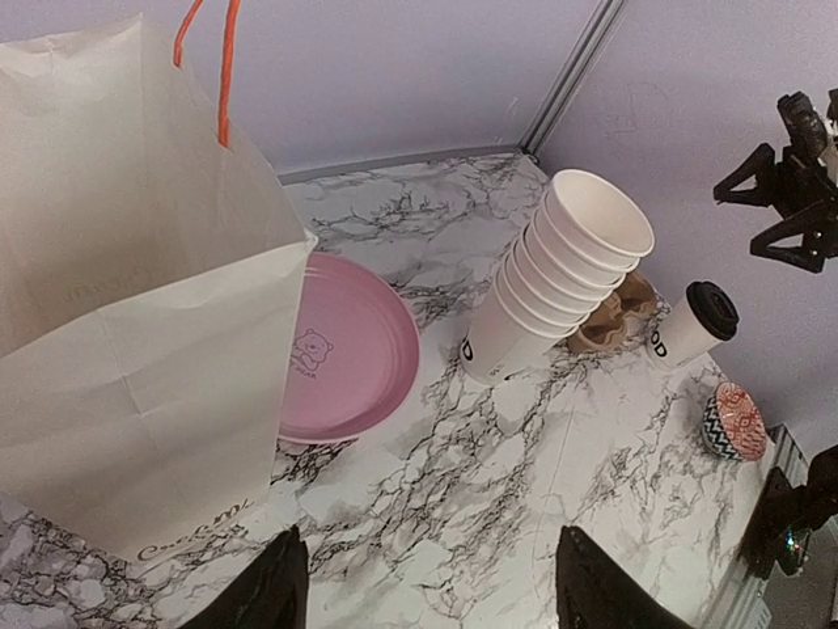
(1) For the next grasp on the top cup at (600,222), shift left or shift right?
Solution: Right.
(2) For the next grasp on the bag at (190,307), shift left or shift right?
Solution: Left.
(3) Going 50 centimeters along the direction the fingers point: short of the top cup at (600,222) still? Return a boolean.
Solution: False
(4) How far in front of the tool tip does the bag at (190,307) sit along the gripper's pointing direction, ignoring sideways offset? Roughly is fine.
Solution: ~2 centimeters.
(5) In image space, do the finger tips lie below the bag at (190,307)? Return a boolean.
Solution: True.
